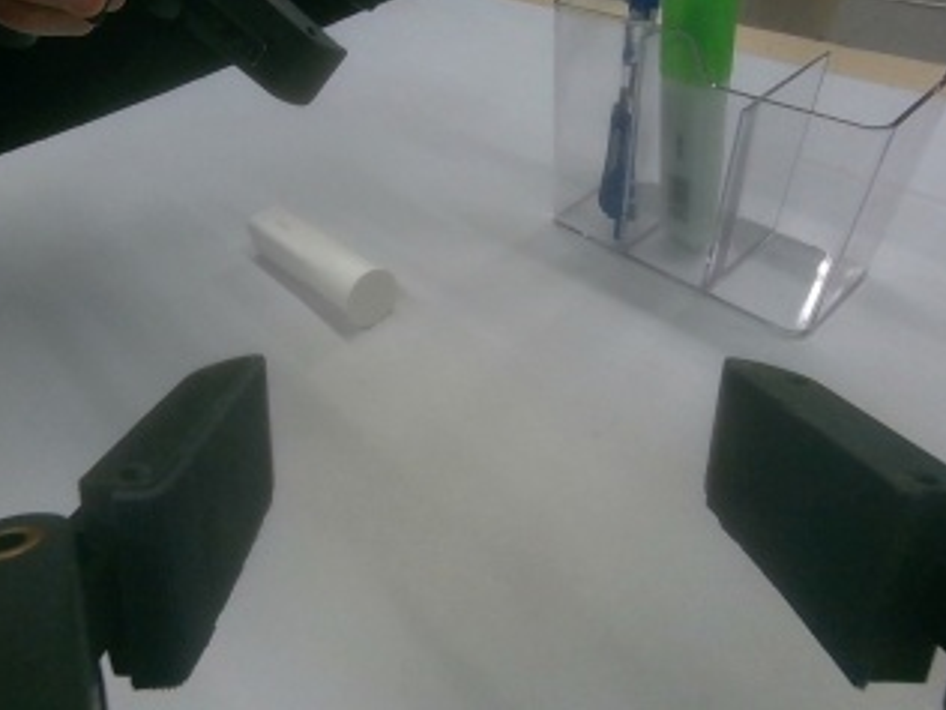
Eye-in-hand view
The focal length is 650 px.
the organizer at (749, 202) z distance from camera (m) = 0.23
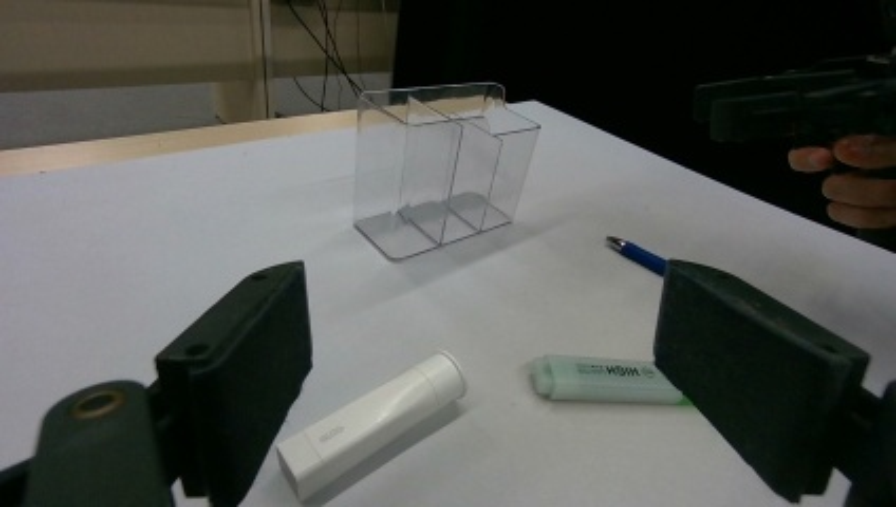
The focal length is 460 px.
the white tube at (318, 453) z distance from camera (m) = 0.18
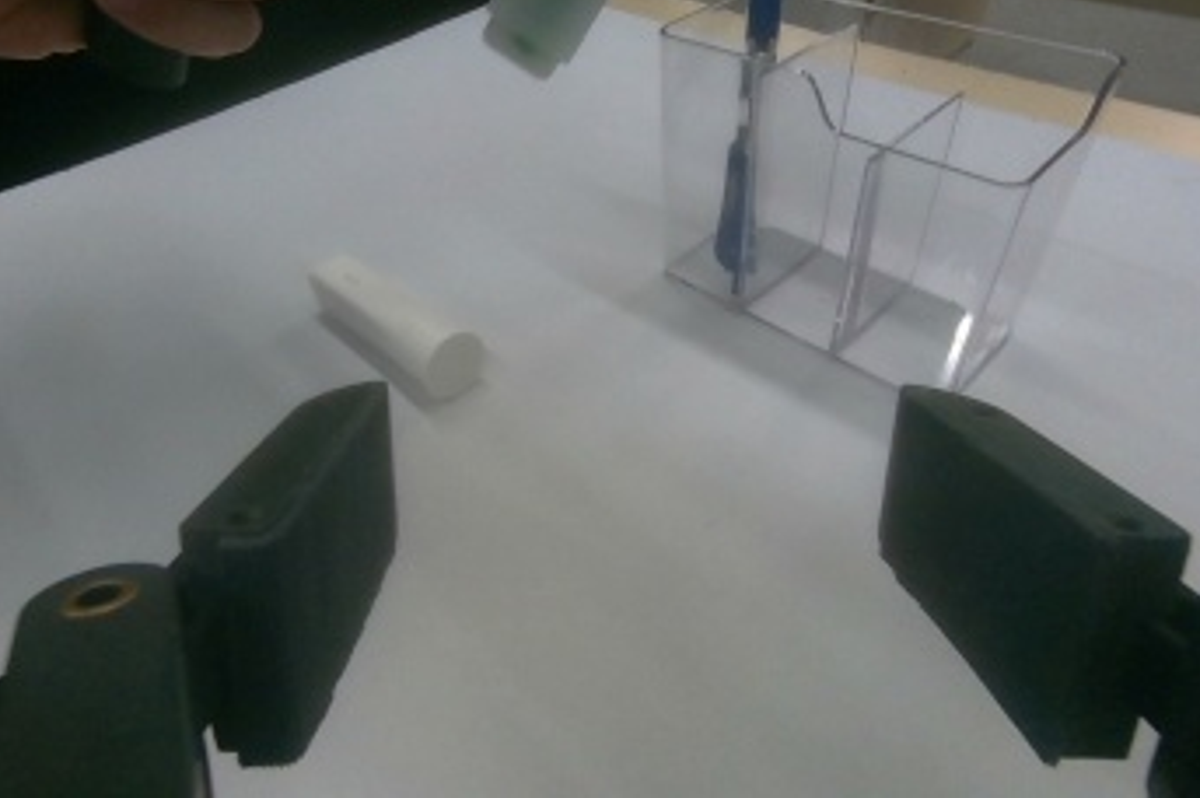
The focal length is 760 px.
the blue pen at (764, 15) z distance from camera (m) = 0.27
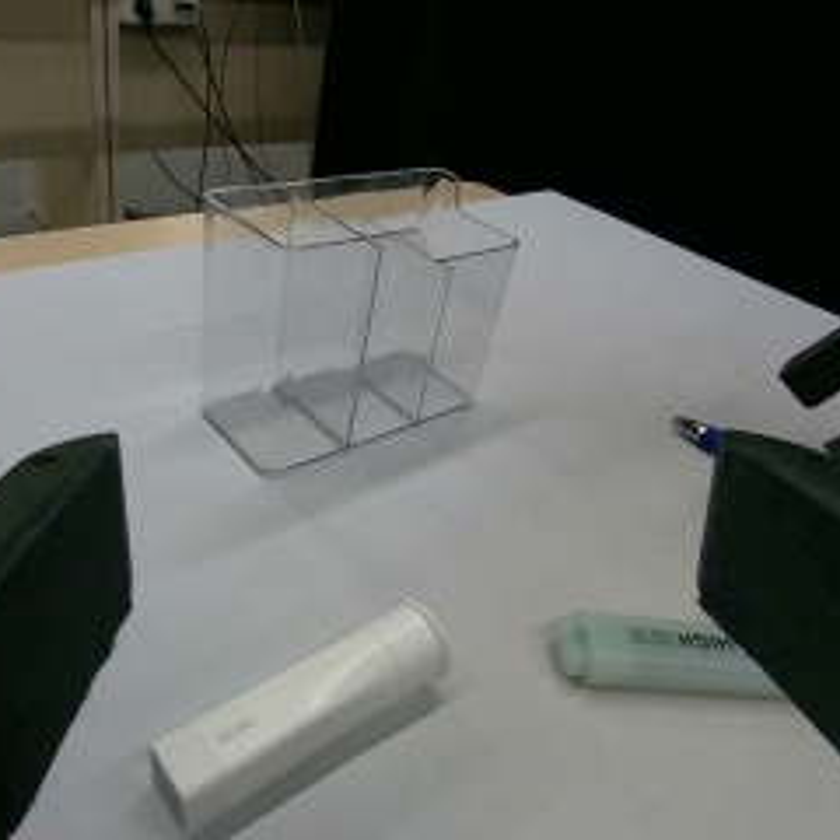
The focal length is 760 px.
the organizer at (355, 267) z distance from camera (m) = 0.28
